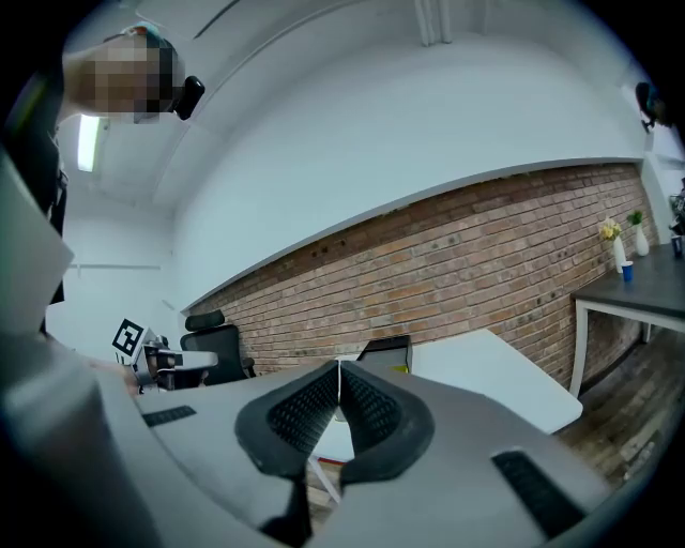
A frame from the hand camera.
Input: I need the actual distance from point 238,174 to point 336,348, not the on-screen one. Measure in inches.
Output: 59.6 in
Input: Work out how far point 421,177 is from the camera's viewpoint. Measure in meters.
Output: 0.593 m
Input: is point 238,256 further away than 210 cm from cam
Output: no
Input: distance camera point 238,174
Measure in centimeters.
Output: 105.8 cm
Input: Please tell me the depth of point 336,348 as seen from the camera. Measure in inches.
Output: 35.3 in
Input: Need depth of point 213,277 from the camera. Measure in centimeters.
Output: 119.3 cm
